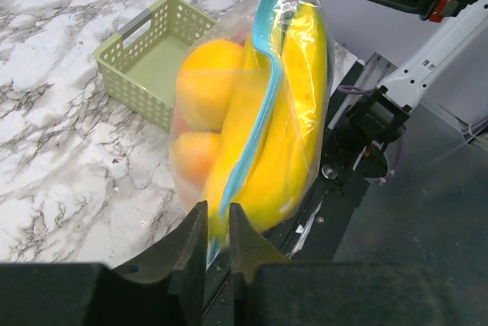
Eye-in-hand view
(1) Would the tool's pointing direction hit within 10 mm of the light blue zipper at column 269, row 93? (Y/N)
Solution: N
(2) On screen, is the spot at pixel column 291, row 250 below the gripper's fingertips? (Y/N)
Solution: Y.
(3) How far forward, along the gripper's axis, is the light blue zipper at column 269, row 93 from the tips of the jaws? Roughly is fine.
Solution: 7 cm in the pointing direction.
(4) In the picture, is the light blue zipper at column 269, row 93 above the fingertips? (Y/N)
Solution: Y.
